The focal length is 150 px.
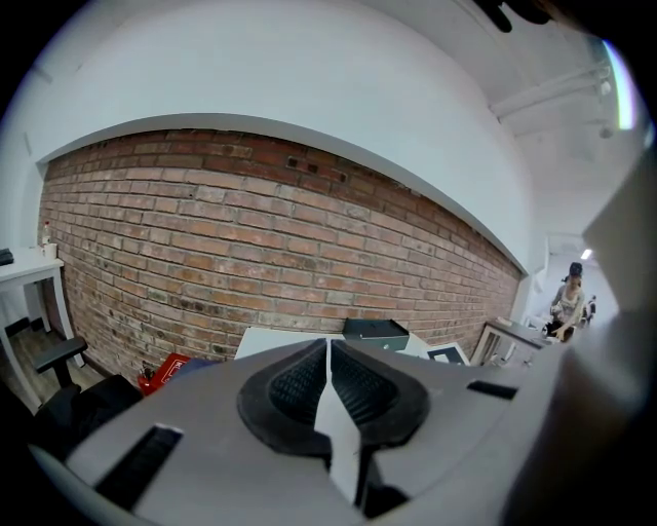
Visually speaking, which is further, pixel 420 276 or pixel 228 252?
pixel 420 276

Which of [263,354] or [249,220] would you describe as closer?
[263,354]

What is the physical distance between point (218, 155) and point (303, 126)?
33.6 cm

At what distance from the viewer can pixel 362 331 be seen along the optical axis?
559mm

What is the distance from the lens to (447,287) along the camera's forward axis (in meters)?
0.811

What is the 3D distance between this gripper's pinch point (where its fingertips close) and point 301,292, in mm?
485

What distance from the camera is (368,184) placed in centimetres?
59.1

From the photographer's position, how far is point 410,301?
2.409 feet

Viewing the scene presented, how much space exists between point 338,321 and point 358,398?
1.932 feet

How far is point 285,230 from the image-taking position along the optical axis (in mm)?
534

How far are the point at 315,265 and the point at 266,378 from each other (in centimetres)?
52.5

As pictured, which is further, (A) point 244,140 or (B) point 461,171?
(B) point 461,171

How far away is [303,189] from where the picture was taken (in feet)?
1.738

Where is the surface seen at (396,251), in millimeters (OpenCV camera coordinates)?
(309, -55, 670)

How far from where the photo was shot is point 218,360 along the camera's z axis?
519 millimetres

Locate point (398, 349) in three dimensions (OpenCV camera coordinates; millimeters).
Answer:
(292, 362, 568)

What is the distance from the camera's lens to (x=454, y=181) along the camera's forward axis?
54.8 cm

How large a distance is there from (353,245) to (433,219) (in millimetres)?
491

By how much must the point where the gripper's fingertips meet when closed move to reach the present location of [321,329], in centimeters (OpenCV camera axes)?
(-3.7, 22.4, 51.1)

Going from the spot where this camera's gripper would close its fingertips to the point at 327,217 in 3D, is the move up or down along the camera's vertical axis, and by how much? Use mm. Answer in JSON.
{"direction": "up", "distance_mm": 226}

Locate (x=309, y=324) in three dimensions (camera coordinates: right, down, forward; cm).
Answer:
(-7.8, 24.8, 60.5)

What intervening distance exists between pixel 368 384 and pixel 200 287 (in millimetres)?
642

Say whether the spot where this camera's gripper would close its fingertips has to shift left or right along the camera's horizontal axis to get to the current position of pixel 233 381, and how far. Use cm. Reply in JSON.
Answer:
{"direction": "left", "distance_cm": 4.9}

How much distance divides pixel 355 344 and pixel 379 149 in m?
0.571

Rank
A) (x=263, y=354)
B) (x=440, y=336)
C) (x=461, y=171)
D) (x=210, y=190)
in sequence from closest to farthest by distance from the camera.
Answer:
(x=263, y=354), (x=210, y=190), (x=461, y=171), (x=440, y=336)

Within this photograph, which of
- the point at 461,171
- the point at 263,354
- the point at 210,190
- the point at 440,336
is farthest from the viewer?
the point at 440,336

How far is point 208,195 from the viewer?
0.445 metres
